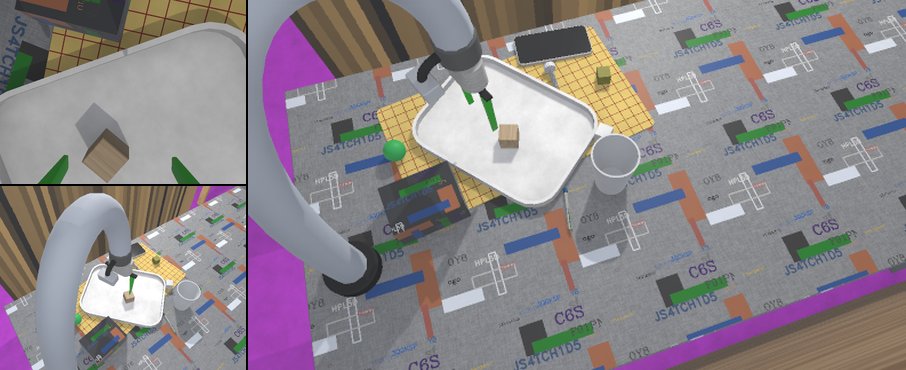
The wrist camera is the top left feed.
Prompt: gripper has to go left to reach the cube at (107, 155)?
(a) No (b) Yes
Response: (b)

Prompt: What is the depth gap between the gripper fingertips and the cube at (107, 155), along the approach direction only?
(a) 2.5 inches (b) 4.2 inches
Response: (a)

